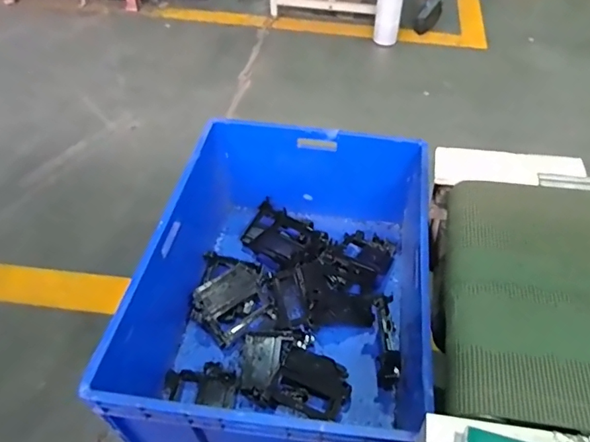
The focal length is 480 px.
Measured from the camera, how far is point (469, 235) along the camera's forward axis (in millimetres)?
872

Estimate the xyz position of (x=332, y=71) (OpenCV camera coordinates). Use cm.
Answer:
(21.2, -83.0, 267.3)

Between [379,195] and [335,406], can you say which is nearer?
[335,406]

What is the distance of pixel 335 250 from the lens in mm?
1319

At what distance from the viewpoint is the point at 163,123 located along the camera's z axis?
2.343 meters

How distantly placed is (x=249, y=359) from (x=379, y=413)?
0.340m

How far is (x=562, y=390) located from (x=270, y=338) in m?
0.720

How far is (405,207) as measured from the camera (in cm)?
143.1

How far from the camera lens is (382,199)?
56.13 inches

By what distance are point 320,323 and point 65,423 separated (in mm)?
870

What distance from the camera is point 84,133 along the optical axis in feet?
7.366

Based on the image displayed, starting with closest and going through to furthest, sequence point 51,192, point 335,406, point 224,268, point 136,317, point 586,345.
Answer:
point 586,345 < point 136,317 < point 335,406 < point 224,268 < point 51,192

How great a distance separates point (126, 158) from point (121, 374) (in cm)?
140.8

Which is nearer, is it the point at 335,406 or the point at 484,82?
the point at 335,406

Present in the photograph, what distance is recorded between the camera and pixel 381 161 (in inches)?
52.20

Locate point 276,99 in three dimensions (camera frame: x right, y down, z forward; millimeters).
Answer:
(-93, -639, 2561)

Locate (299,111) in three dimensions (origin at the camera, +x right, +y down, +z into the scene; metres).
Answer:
(0.028, -0.572, 2.532)

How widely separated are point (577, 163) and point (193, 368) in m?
1.005

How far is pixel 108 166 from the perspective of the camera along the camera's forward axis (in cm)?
211.0

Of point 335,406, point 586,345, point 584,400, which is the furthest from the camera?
point 335,406

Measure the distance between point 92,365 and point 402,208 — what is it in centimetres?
93.3

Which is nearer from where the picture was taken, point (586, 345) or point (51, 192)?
point (586, 345)

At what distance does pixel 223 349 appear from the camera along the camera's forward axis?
122.4 centimetres
